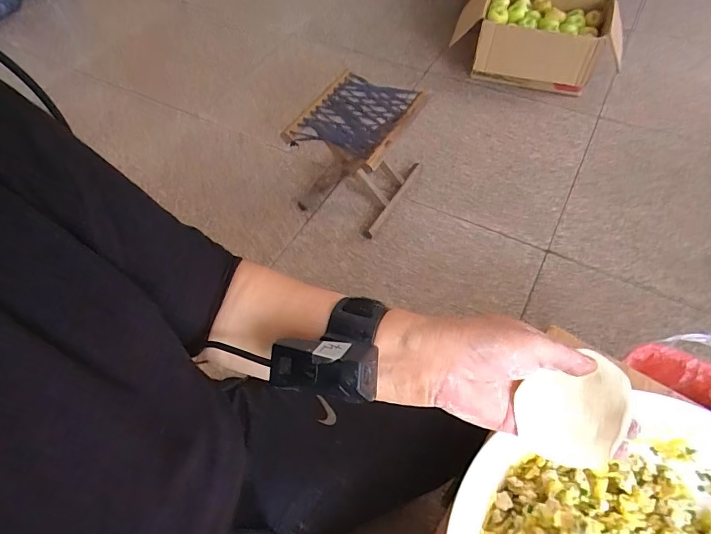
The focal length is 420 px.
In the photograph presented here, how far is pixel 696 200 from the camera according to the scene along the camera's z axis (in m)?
1.18

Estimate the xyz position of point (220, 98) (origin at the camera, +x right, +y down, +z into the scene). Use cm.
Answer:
(-52.4, -65.0, 163.4)

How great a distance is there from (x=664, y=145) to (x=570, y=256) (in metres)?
0.56

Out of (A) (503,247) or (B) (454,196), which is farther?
(B) (454,196)

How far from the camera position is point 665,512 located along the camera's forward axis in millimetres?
331

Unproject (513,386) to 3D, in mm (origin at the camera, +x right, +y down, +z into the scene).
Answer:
(110, 83, 295)

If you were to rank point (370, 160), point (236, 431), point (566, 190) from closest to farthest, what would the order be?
point (236, 431) < point (370, 160) < point (566, 190)

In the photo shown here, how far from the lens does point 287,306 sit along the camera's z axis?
0.31 meters

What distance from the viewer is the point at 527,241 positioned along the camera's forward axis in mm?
1121

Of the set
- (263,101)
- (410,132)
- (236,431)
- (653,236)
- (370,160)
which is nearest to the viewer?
(236,431)

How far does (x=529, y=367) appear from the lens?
0.27 meters

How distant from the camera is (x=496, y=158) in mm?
1321

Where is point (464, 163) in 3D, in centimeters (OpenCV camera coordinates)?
(34.1, -32.3, 132.0)

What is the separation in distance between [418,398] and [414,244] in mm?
870

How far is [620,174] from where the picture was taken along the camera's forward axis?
1.25m

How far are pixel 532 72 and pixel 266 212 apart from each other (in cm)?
100.5

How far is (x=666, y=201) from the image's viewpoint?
3.881ft

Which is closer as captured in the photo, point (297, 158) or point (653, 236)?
point (653, 236)

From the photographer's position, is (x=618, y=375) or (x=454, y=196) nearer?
(x=618, y=375)

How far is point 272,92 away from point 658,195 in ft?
4.21

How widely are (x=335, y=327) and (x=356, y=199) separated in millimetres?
938

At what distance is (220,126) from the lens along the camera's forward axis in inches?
59.95

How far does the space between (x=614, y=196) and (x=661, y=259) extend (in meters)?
0.23
